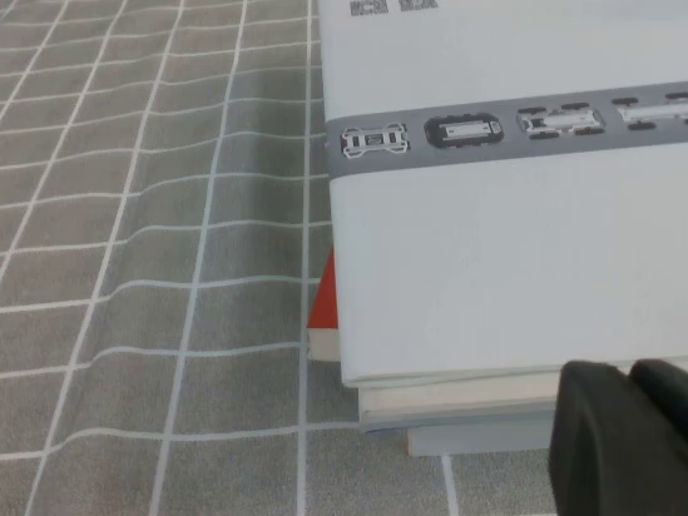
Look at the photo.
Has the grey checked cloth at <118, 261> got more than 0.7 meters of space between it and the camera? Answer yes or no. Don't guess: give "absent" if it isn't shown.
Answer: No.
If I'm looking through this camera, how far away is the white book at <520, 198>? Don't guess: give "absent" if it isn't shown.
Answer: 0.269 meters.
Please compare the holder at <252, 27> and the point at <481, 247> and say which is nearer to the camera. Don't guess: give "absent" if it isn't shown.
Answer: absent
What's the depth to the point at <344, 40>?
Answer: 0.374 meters.
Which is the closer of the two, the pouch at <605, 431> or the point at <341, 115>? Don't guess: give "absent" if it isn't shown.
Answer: absent
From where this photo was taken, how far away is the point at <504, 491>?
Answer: 0.244 meters.
